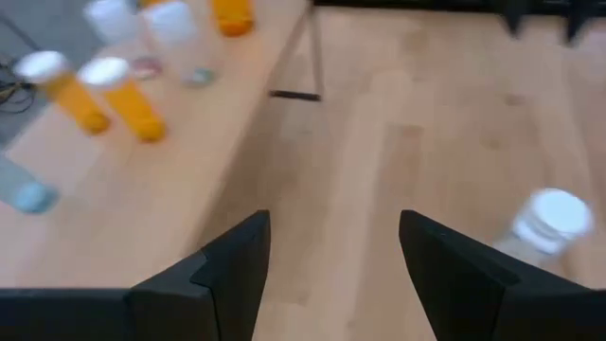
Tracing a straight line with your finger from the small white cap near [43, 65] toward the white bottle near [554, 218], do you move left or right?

right

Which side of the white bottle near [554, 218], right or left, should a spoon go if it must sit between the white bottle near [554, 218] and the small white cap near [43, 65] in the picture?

left

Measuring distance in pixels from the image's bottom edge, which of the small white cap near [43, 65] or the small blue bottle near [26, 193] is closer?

the small blue bottle

